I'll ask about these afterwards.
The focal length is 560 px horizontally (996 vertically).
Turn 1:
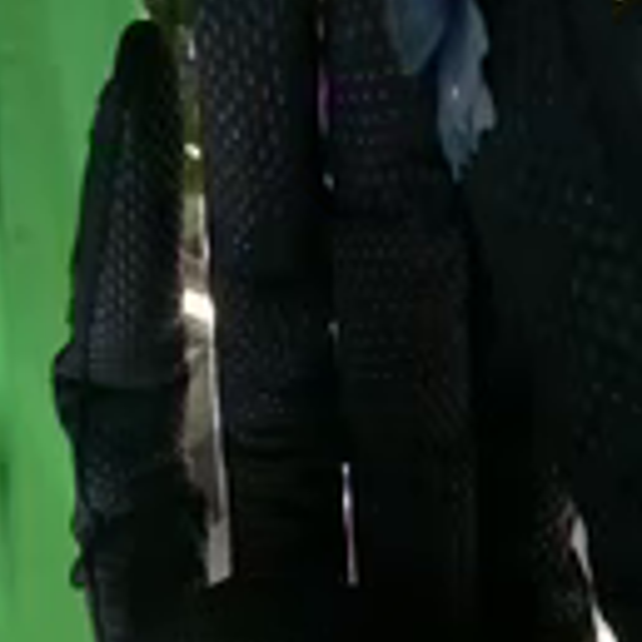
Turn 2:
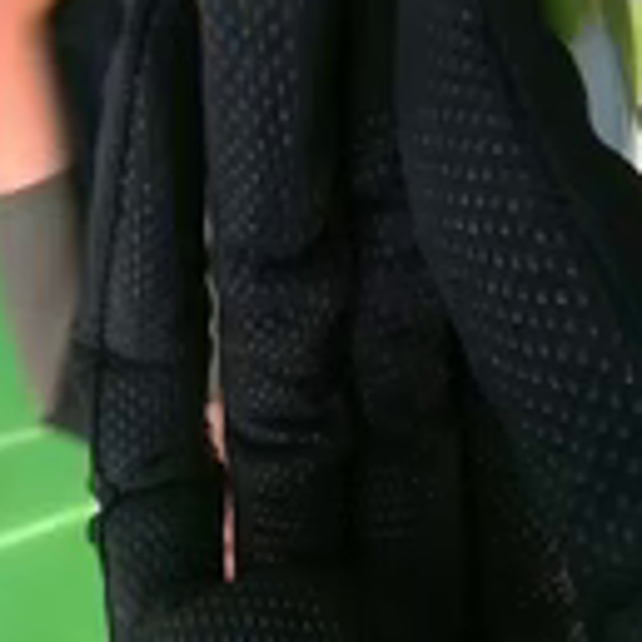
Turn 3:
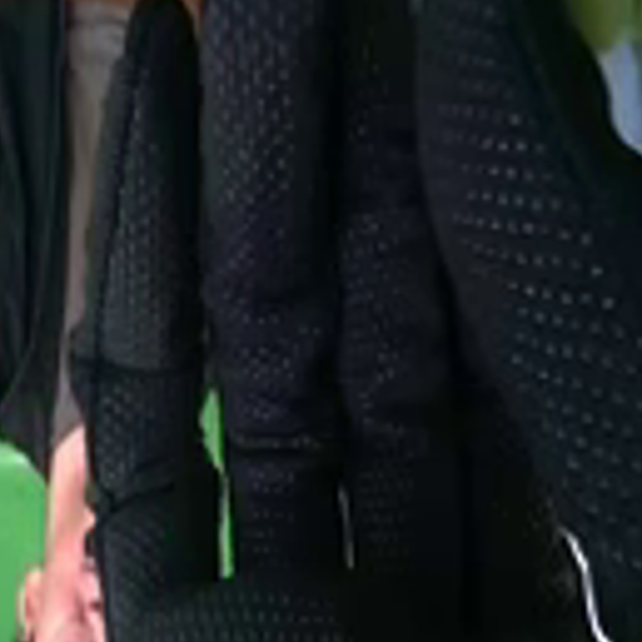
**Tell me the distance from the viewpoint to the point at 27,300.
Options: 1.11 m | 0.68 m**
0.68 m

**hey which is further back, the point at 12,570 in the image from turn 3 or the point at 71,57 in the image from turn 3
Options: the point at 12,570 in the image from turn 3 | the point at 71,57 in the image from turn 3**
the point at 12,570 in the image from turn 3

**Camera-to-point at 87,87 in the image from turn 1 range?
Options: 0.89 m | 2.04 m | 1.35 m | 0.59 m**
1.35 m

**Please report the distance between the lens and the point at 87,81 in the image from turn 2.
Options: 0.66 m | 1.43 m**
0.66 m

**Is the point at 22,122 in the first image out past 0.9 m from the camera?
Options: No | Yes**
Yes

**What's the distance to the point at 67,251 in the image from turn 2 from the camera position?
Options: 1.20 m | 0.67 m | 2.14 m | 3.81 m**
0.67 m

